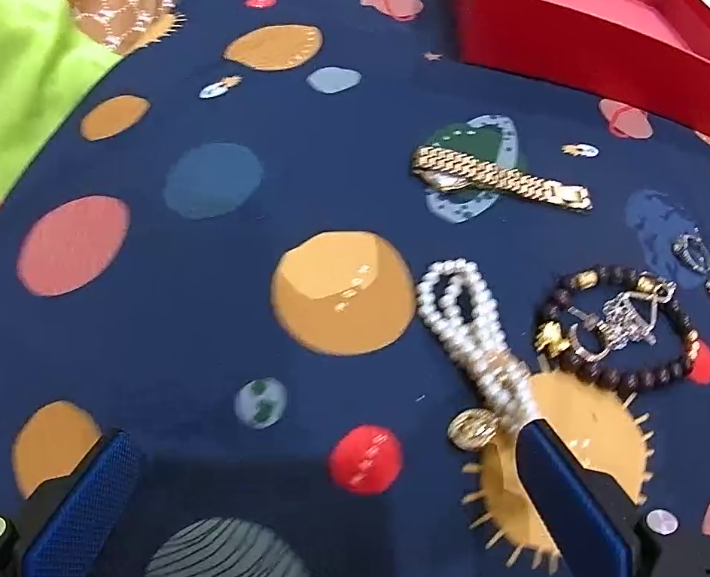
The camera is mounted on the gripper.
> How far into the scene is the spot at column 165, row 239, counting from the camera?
159 mm.
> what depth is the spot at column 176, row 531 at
110 mm.
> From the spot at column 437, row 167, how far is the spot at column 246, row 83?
106 mm.
